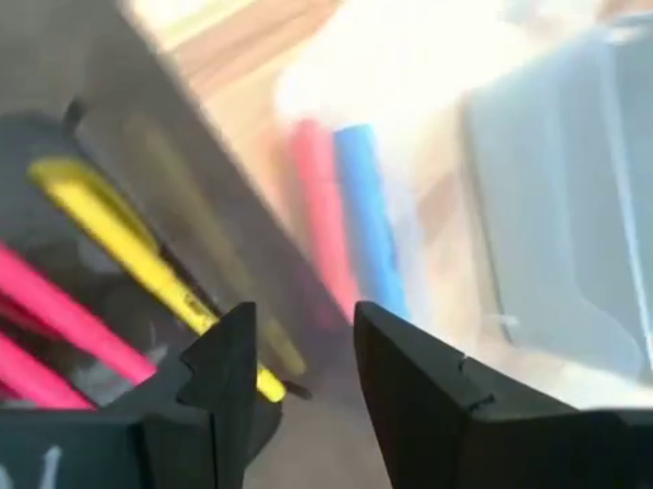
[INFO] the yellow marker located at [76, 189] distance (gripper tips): 9.2 centimeters
